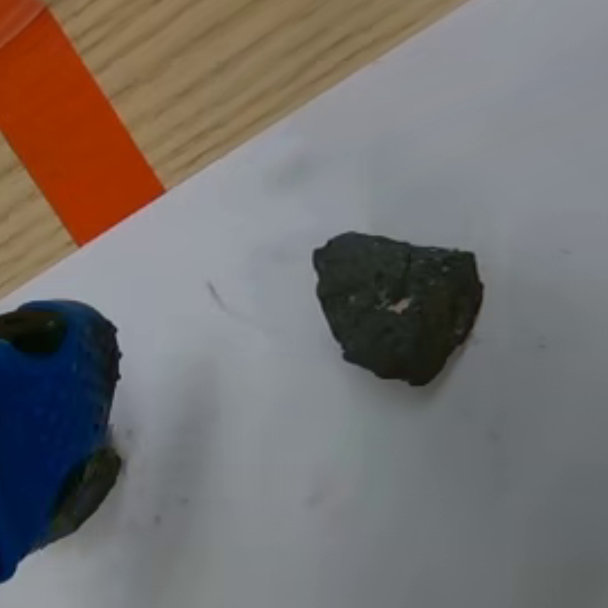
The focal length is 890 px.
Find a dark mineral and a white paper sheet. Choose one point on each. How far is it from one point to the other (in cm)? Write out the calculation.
Dark mineral: at (400, 304), depth ~ 14.0 cm
White paper sheet: at (559, 597), depth ~ 17.1 cm
Offset across the image ~ 6.5 cm
Depth offset = 17.1 - 14.0 = 3.1 cm
Straight-line distance = sqrt(offset across the image**2 + depth offset**2) = sqrt(6.5**2 + 3.1**2) = 7.2 cm
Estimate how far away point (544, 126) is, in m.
0.146
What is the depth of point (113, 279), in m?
0.160
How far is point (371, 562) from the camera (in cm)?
17.3
